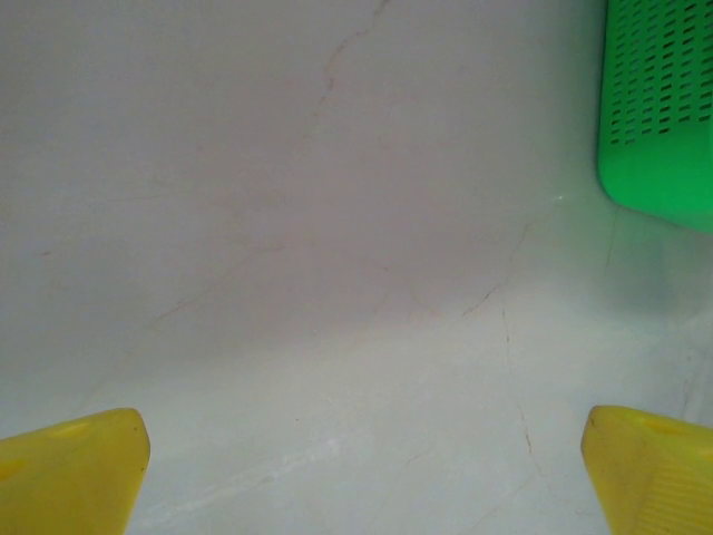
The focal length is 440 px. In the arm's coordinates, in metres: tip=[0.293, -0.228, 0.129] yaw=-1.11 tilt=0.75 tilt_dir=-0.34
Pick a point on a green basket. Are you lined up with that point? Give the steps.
Green basket: pixel (657, 113)
Spot straight below the gripper: (219, 360)
Error right in the image ≈ 0.275 m
Error up in the image ≈ 0.145 m
Image right, in the arm's axes = (cos(yaw), sin(yaw)) = (cos(-1.11), sin(-1.11)) = (0.445, -0.896)
Image up, in the arm's axes = (-sin(yaw), cos(yaw)) = (0.896, 0.445)
Move = error right * image right + error up * image up = 0.275 * (0.445, -0.896) + 0.145 * (0.896, 0.445) = (0.252, -0.182) m
New position = tip + move = (0.293, -0.228) + (0.252, -0.182) = (0.545, -0.410) m
Distance to move = sqrt(0.252^2 + (-0.182)^2) = 0.311 m
Lined up (within 0.02 m)? 0.311 >= 0.02, so no
